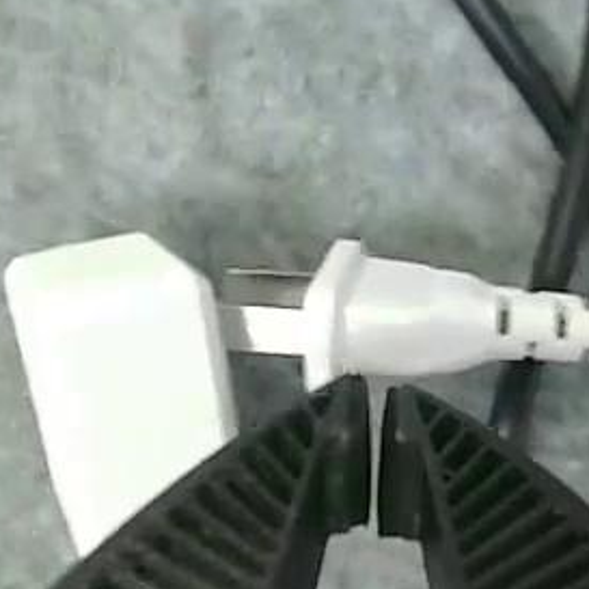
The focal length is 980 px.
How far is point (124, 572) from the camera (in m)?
0.09
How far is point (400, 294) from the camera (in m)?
0.14
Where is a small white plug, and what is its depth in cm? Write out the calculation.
Pixel: (115, 318)
Edges: (36, 409), (225, 363)
Span in the image = √((225 − 36)² + (409 − 363)²) = 195 px
Physical span ≈ 2.6 cm
Depth = focal length × physical span / span in the image = 980 × 2.6 / 195 = 13.1 cm
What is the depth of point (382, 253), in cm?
15.6
